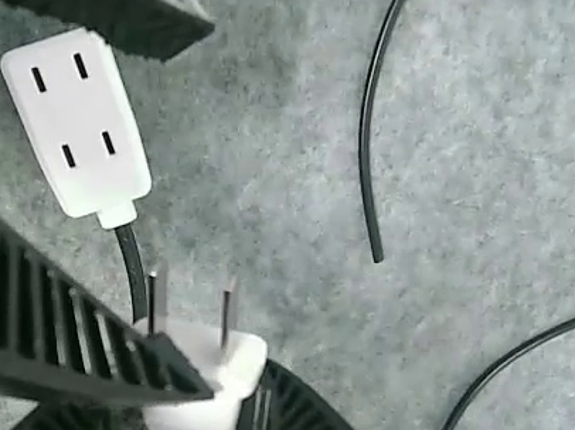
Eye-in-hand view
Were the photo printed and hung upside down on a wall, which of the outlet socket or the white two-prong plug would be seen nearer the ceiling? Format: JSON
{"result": "the white two-prong plug"}
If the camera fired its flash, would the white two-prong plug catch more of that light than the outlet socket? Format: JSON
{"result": "yes"}
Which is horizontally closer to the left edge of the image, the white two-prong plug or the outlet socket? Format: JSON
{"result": "the outlet socket"}
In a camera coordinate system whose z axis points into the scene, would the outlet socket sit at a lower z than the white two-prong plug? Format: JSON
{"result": "no"}
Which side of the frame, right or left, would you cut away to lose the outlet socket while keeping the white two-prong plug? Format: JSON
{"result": "left"}
